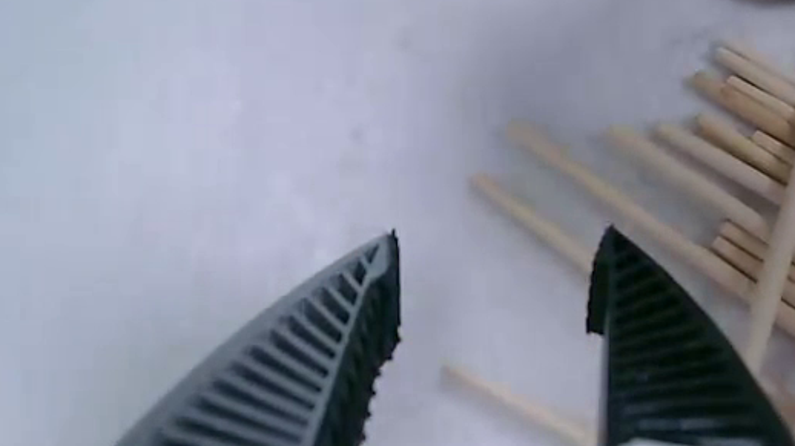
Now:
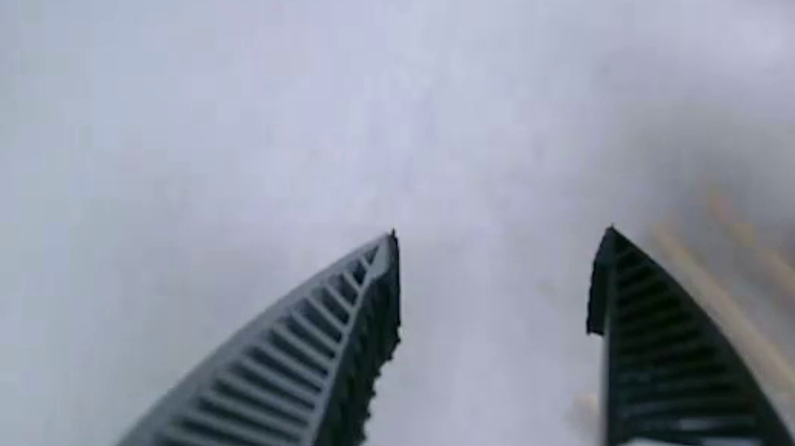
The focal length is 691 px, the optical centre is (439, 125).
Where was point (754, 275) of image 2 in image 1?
[570, 193]
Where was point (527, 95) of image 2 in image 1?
[339, 82]
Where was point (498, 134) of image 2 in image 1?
[318, 127]
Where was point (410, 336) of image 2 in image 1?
hidden
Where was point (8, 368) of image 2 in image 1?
out of view
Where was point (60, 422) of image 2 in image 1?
out of view
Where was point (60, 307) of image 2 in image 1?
out of view
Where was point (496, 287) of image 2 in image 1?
hidden
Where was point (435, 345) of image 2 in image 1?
hidden
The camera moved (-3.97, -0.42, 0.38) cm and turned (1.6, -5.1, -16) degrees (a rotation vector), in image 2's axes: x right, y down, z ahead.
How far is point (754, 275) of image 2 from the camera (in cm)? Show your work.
Match in image 1: (570, 193)
Lens distortion: small
With the camera's turn undone = (570, 193) rotated by (-1.6, 5.1, 16) degrees = (607, 257)
Shift in x = 607 − 754 = -147 px
Pixels from centre = 607 − 439 = 168 px
Depth = (focal length × move right − pixels from centre × move ahead) / shift = (691 × (-3.97) − 168 × 0.38) / (-147) = (-2743.27 − 63.84) / (-147) = -2807.11 / (-147) = 19.1 cm
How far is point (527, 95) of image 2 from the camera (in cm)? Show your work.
Match in image 1: (339, 82)
Lens distortion: small
With the camera's turn undone = (339, 82) rotated by (-1.6, 5.1, 16) degrees = (413, 84)
Shift in x = 413 − 527 = -114 px
Pixels from centre = 413 − 439 = -26 px
Depth = (focal length × move right − pixels from centre × move ahead) / shift = (691 × (-3.97) − (-26) × 0.38) / (-114) = (-2743.27 − (-9.88)) / (-114) = -2733.39 / (-114) = 24.0 cm
